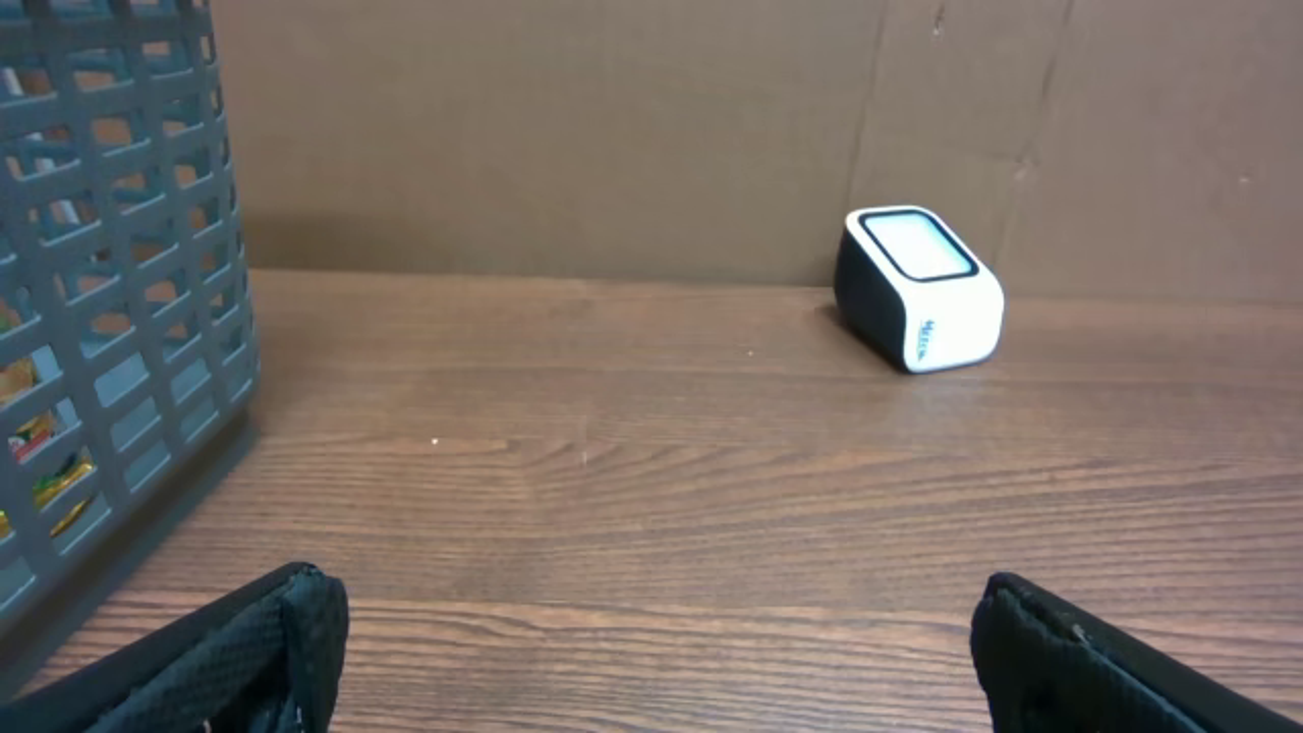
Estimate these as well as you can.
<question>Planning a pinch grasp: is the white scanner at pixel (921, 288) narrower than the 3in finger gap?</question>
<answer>No.</answer>
